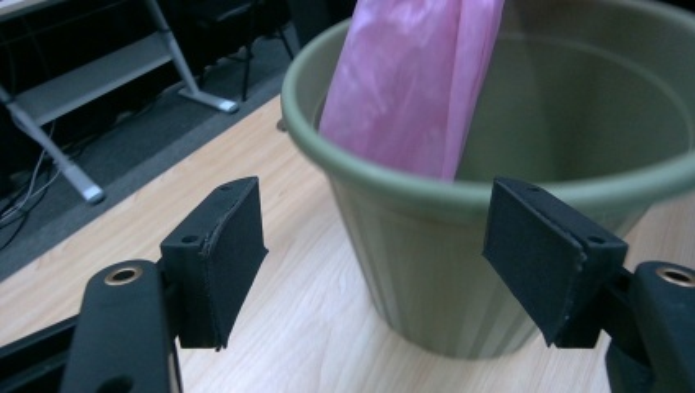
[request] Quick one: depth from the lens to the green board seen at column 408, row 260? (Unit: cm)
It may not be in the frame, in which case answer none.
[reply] none
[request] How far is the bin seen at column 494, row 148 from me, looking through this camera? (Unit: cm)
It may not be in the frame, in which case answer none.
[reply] ~30.3 cm
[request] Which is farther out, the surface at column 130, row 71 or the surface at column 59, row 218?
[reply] the surface at column 130, row 71
